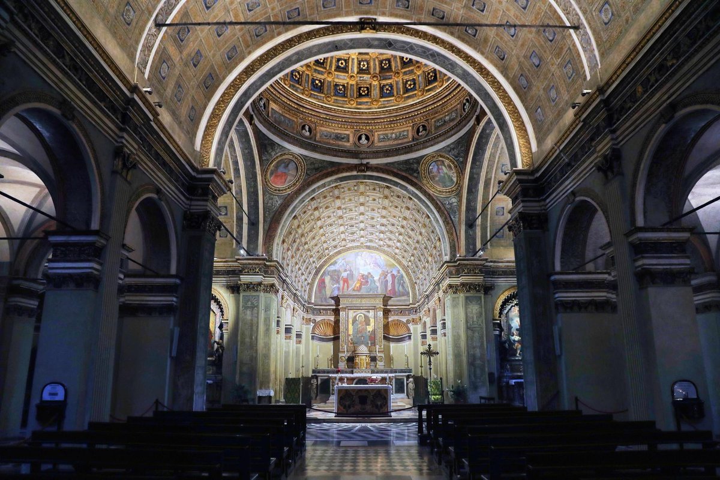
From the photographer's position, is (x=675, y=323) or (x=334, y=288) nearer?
(x=675, y=323)

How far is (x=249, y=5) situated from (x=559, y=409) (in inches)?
462

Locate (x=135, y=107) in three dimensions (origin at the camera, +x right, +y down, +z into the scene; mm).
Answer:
(-4163, -2462, 9898)

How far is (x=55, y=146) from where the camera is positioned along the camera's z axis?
27.9 feet

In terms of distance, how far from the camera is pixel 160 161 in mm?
11523

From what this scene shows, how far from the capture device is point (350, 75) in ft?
75.1

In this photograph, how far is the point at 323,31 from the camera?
1410 cm

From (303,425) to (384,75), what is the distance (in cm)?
1559

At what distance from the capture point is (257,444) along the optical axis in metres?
6.75

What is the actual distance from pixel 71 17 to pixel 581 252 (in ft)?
36.8

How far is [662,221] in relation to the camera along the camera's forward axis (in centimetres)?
903

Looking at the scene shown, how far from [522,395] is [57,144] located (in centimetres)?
1929

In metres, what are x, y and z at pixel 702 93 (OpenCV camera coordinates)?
(4.67, -2.00, 7.29)

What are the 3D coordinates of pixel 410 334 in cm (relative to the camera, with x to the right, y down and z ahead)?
(346, 653, 3694)

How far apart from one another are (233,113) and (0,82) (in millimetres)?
8124

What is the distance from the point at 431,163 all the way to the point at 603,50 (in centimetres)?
1301

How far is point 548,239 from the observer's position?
13.1m

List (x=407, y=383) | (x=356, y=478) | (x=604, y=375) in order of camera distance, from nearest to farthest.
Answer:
(x=356, y=478) < (x=604, y=375) < (x=407, y=383)

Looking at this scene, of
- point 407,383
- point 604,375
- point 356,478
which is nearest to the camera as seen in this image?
point 356,478

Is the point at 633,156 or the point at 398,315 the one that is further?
the point at 398,315

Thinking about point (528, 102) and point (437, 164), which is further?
point (437, 164)

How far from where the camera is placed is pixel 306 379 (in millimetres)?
31047

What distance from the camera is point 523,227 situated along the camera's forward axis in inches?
525
